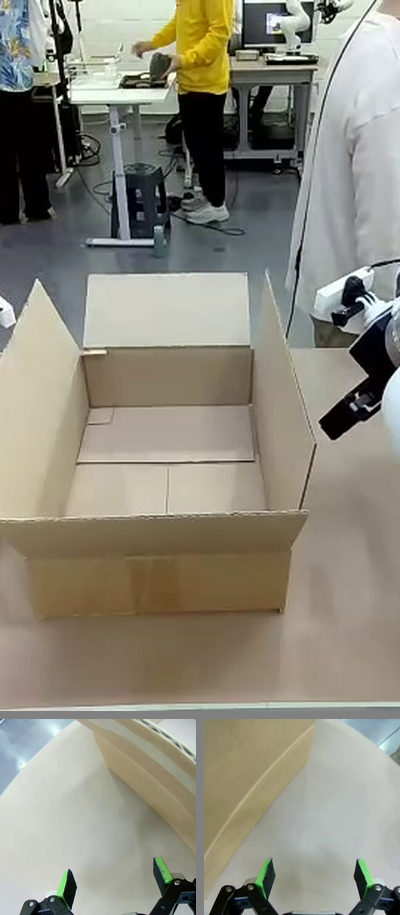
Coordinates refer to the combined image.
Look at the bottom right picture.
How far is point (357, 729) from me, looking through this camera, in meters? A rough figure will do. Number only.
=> 1.44
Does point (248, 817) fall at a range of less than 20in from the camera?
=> yes
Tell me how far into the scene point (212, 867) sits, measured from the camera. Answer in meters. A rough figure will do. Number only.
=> 0.18
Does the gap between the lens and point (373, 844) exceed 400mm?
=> no
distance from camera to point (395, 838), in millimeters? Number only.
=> 273
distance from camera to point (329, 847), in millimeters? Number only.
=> 259
